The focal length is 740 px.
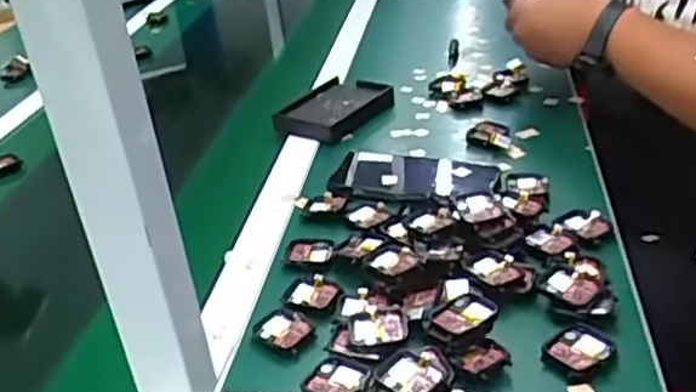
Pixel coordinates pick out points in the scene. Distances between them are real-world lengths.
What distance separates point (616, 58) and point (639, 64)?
2.5 centimetres

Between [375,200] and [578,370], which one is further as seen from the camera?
[375,200]

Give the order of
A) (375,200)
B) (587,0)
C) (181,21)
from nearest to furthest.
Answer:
(375,200) < (587,0) < (181,21)

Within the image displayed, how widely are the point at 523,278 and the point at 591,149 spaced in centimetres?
29.4

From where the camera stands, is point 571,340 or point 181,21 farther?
point 181,21

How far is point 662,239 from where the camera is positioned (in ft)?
2.74

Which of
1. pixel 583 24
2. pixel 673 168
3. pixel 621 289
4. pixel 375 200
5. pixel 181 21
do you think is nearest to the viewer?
pixel 621 289

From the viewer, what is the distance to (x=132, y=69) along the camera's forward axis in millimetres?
396

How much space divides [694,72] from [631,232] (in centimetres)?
19.5

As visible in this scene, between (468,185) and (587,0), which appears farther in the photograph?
(587,0)

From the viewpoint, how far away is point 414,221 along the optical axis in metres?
0.65

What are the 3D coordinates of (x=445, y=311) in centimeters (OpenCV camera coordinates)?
(7.0, 8.3, 53.3)

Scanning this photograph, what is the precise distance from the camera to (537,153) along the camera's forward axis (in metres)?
0.81

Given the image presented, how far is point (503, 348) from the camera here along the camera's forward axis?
520mm

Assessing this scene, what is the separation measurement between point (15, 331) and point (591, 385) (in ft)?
3.53

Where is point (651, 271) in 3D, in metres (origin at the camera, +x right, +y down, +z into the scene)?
(0.332, 0.082, 0.825)

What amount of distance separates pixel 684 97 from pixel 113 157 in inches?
23.35

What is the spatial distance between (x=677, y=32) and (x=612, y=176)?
16.0cm

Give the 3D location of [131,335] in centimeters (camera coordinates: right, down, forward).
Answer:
(-13.6, 8.8, 45.8)

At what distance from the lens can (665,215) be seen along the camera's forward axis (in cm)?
82.6

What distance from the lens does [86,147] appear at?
38.9 cm

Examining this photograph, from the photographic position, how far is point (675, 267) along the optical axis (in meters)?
0.82

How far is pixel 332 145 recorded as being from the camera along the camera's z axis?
85.3cm
